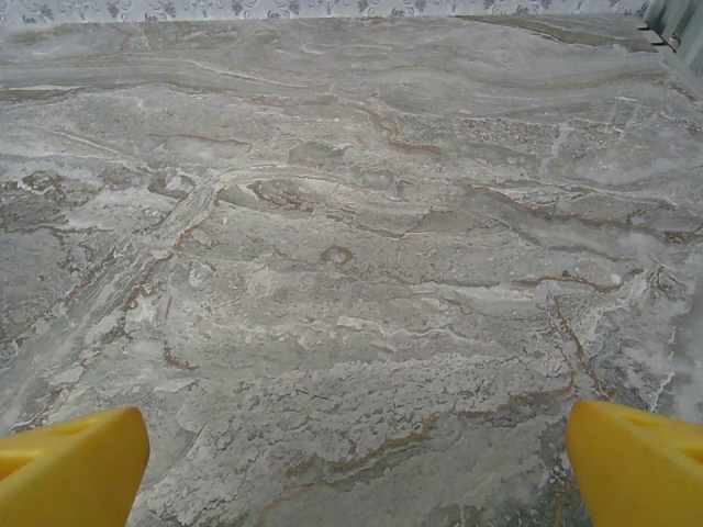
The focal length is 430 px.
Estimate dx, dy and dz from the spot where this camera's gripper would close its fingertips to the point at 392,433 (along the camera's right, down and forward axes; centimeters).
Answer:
(1.3, 2.3, 5.5)

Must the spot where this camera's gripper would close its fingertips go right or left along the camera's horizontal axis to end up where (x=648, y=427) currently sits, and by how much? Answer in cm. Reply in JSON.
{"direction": "right", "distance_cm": 5.2}

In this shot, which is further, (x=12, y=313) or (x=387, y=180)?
(x=387, y=180)

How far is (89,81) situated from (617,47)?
392 mm

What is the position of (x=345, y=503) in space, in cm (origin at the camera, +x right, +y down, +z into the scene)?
(-0.2, 7.6, 13.5)

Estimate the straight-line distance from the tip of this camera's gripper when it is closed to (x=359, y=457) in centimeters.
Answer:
5.9

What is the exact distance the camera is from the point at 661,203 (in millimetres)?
216

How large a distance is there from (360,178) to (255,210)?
0.193ft

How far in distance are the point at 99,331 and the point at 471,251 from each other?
165 mm

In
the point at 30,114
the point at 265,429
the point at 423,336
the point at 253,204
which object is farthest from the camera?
the point at 30,114

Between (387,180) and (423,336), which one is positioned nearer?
(423,336)

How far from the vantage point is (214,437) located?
14.9 cm

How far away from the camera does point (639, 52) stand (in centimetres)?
31.6

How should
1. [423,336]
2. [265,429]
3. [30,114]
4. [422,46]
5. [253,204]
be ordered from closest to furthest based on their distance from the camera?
1. [265,429]
2. [423,336]
3. [253,204]
4. [30,114]
5. [422,46]

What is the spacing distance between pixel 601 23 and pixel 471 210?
0.849ft

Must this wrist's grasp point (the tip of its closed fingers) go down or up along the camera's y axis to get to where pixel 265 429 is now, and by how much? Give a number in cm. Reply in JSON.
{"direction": "down", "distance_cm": 2.3}

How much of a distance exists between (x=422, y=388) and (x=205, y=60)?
11.45 inches

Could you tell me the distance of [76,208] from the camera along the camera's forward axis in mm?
223

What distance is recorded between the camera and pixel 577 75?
0.297 m

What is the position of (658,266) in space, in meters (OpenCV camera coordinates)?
(0.138, 0.001, 0.192)

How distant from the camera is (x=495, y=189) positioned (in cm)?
22.5

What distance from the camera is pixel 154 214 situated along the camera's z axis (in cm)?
21.9

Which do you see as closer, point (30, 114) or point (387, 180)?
point (387, 180)

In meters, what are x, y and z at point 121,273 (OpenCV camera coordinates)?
(-0.106, 0.005, 0.195)

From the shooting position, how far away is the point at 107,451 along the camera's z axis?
0.080 meters

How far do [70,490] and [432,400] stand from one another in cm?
11.4

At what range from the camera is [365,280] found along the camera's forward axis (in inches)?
7.48
